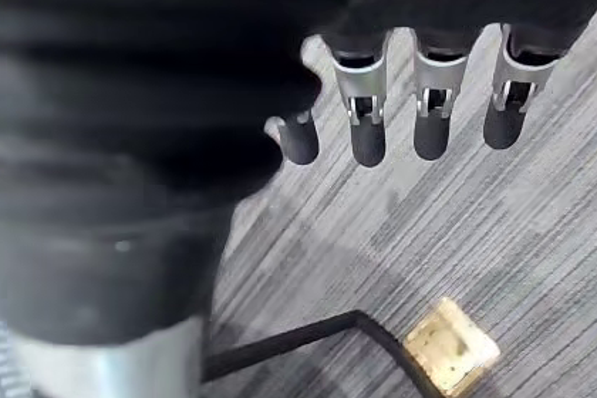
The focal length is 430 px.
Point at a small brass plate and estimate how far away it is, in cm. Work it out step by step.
Pixel: (452, 348)
Edges: (420, 320), (479, 379)
Span in pixels = √((479 − 420)² + (379 − 320)²) = 83 px
Actual span ≈ 10.7 cm
Distance from the camera = focal length × actual span / span in pixels = 430 × 10.7 / 83 = 55.4 cm
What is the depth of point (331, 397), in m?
0.651
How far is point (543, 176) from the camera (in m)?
0.543
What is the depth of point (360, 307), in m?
0.640
